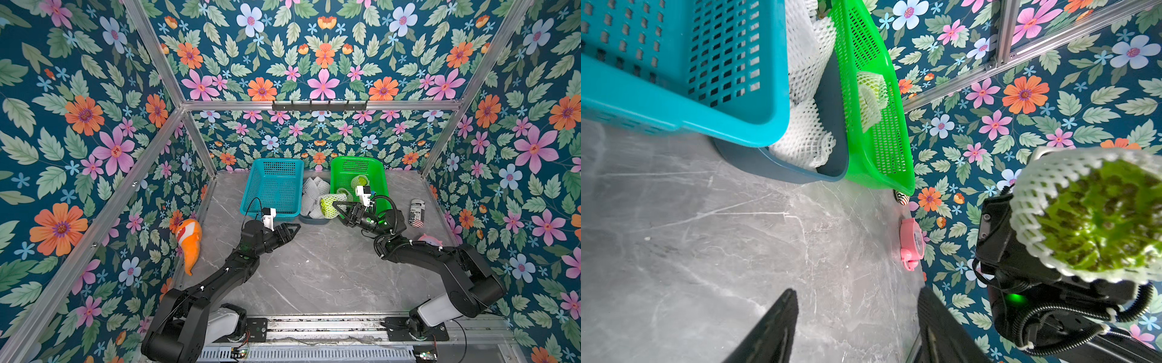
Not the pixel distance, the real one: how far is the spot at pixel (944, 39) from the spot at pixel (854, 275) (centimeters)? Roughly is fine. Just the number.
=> 62
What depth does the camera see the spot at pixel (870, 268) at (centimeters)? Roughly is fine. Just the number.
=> 41
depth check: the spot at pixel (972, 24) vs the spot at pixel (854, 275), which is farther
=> spot at pixel (972, 24)
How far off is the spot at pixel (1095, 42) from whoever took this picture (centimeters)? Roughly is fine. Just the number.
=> 57
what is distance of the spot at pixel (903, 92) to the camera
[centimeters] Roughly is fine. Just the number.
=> 77
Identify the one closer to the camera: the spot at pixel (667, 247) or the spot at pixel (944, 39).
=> spot at pixel (667, 247)
